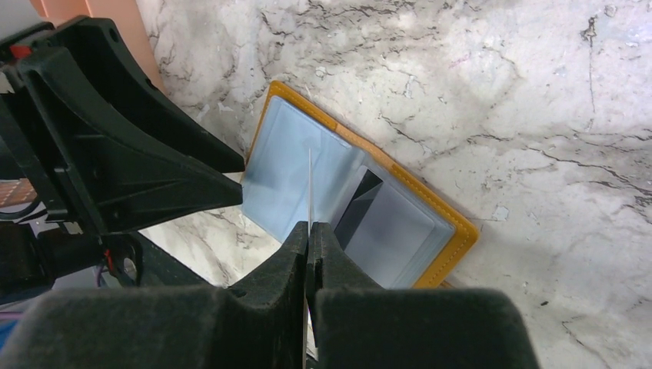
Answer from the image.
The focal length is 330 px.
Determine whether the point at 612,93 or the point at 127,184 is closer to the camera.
the point at 612,93

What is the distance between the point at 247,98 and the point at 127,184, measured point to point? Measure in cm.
approximately 10.3 centimeters

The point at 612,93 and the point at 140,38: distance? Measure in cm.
approximately 34.3 centimeters

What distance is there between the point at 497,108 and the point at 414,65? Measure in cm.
approximately 4.6 centimeters

